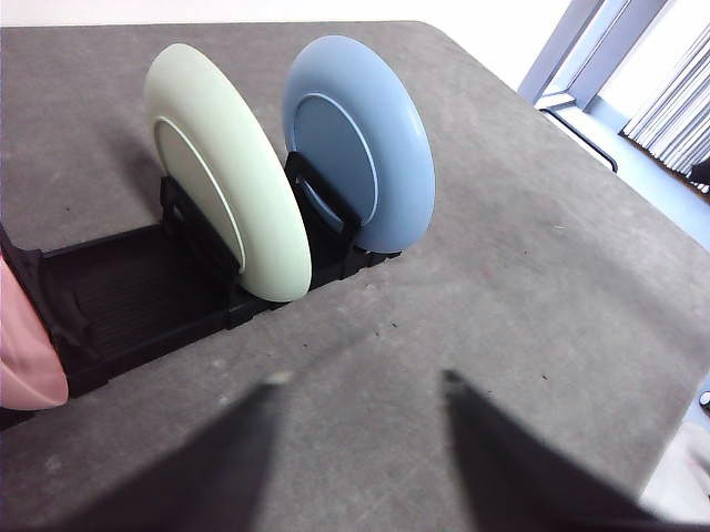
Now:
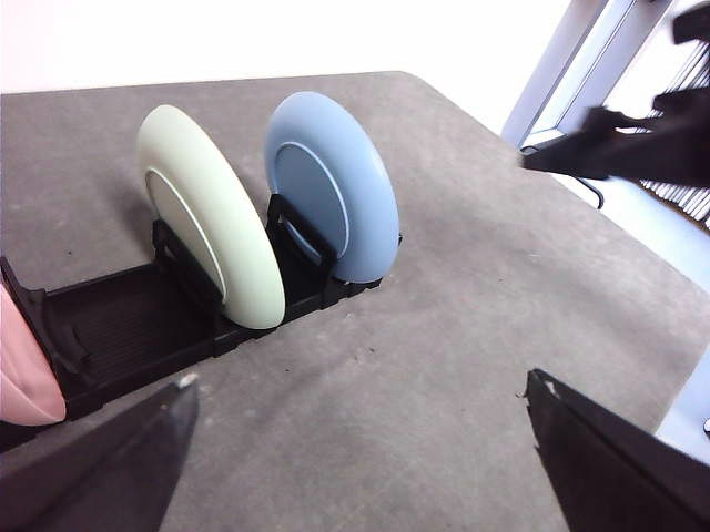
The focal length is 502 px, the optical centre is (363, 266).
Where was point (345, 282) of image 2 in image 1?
[366, 251]
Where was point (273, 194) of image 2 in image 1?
[291, 152]
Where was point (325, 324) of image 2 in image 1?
[344, 296]
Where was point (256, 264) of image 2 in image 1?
[283, 232]
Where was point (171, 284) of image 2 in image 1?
[179, 247]
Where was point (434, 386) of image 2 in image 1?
[459, 365]
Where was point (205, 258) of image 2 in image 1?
[222, 223]
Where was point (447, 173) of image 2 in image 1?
[469, 135]
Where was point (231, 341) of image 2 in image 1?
[246, 313]
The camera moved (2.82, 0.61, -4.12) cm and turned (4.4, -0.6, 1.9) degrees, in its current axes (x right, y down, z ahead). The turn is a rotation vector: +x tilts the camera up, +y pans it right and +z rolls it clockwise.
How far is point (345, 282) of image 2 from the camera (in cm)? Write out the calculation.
Same point in image 1: (366, 251)
Lens distortion: small
Without the rotation = (366, 251) rotated by (-4.4, 0.6, -1.9) degrees = (371, 289)
Disparity in x = 371 - 345 = 26 px
Pixels from centre = 371 - 363 = 8 px
Depth = (focal length * move right - pixels from centre * move ahead) / disparity = (502 * 2.82 - 8 * (-4.12)) / 26 = (1415.64 - (-32.96)) / 26 = 1448.6 / 26 = 55.7 cm
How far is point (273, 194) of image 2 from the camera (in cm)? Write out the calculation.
Same point in image 1: (291, 152)
Lens distortion: small
Without the rotation = (291, 152) rotated by (-4.4, 0.6, -1.9) degrees = (294, 194)
Disparity in x = 294 - 273 = 21 px
Pixels from centre = 294 - 363 = -69 px
Depth = (focal length * move right - pixels from centre * move ahead) / disparity = (502 * 2.82 - (-69) * (-4.12)) / 21 = (1415.64 - 284.28) / 21 = 1131.36 / 21 = 53.9 cm
